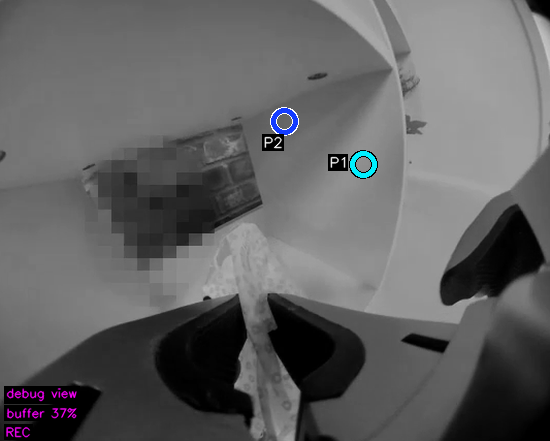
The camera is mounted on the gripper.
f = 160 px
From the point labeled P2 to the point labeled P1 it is 10.6 cm.
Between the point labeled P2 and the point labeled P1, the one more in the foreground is the point labeled P1.
